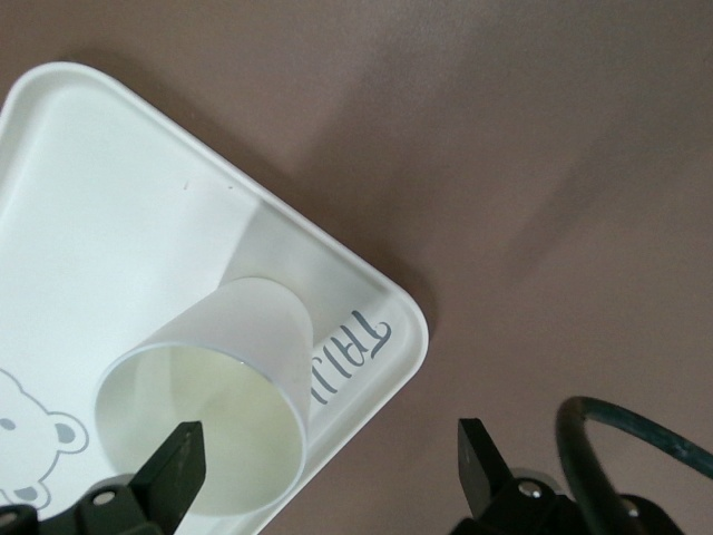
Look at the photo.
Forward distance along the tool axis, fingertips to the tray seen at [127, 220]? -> 0.055m
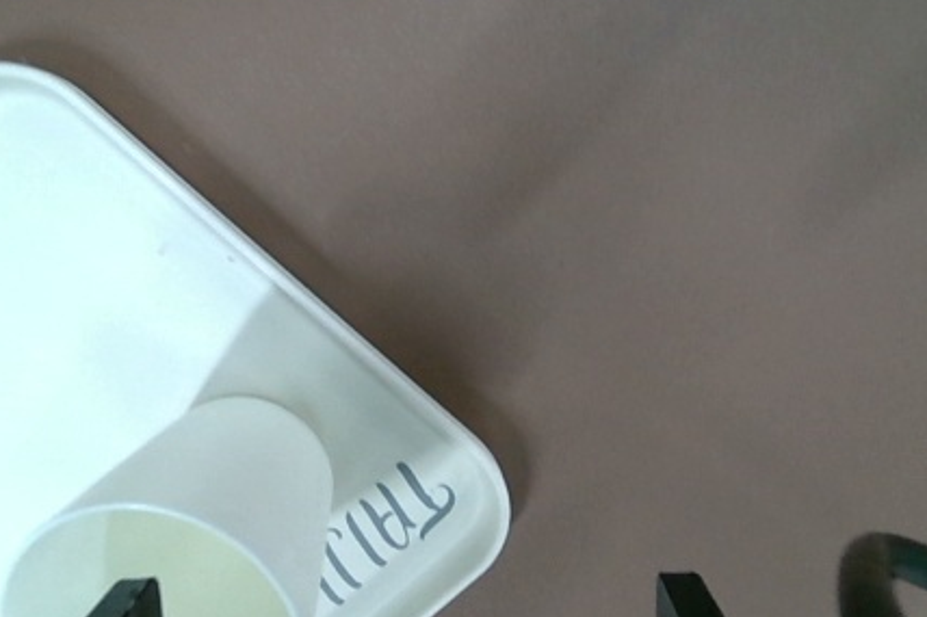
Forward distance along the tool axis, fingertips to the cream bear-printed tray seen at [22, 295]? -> 0.107m
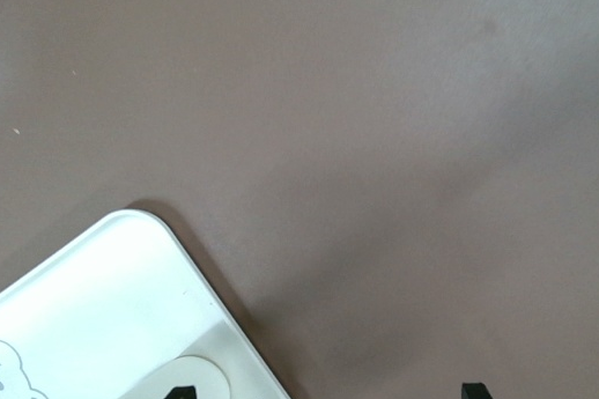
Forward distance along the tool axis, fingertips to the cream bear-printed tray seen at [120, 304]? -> 0.177m
